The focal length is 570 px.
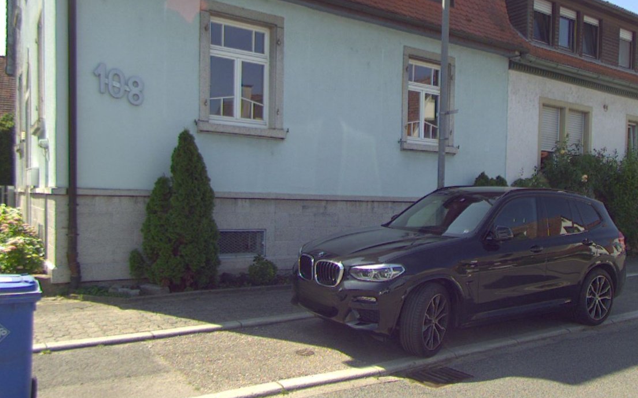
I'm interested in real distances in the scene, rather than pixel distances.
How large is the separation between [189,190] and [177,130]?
0.83 meters

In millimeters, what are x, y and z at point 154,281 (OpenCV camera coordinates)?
(-2215, 1073, 7835)

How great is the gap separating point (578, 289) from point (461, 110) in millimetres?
5885

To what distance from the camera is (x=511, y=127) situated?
12995 mm

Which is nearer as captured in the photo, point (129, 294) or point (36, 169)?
point (129, 294)

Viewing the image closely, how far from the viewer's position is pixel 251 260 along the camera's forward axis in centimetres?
927

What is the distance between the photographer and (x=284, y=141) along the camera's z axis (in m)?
9.69

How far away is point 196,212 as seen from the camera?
8.15m

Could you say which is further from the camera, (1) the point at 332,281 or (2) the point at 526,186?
(2) the point at 526,186

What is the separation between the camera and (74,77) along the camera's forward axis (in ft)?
25.9

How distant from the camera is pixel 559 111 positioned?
14017 mm

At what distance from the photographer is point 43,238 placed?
27.2ft

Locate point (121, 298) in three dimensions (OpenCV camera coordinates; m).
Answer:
(-2.52, 1.23, 7.43)

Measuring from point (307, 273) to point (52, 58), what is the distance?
4617 mm

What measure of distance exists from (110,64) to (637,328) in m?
7.69

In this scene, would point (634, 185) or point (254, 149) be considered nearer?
point (254, 149)

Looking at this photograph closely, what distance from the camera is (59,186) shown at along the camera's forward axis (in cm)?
780

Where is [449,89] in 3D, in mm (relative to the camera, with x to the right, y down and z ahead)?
(2751, -2201, 11863)

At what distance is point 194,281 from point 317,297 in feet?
10.1

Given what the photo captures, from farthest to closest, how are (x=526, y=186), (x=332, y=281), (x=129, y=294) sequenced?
(x=526, y=186)
(x=129, y=294)
(x=332, y=281)

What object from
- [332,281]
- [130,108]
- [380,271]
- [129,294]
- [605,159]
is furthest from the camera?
[605,159]

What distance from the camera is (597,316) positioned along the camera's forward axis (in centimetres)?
730

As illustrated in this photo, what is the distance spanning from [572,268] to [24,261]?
23.6ft
